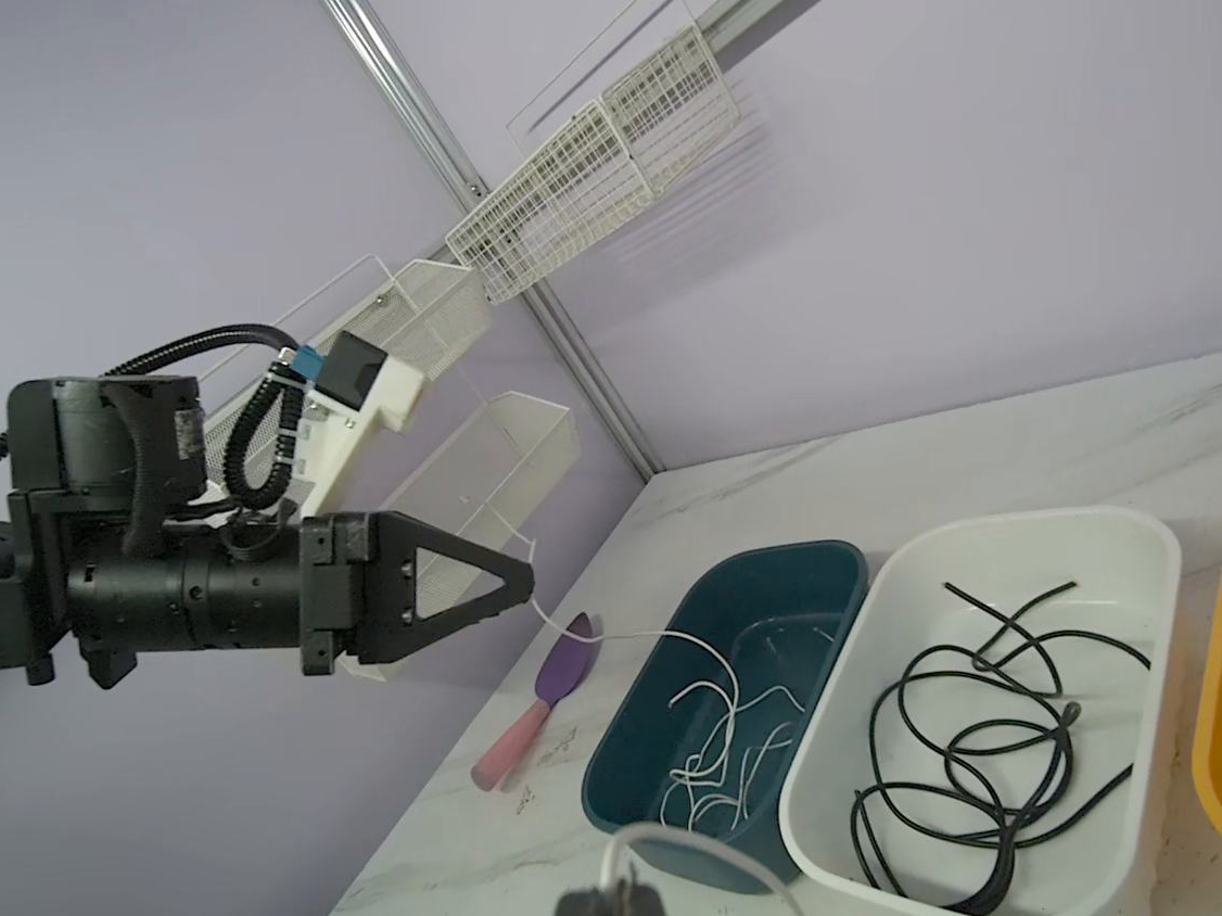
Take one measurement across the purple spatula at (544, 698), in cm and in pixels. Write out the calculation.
Real size ~ 19.5 cm
Edge pixels: (484, 789), (591, 627)
Size in pixels = sqrt((591 - 484)**2 + (789 - 627)**2) = 194 px
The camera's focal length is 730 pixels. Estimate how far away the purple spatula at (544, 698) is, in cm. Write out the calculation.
Depth = focal length * real size / size in pixels = 730 * 19.5 / 194 = 73.4 cm
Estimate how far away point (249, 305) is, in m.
0.75
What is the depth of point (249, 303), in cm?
75.2
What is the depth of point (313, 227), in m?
0.80
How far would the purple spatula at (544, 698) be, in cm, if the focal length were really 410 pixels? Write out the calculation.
Depth = focal length * real size / size in pixels = 410 * 19.5 / 194 = 41.2 cm
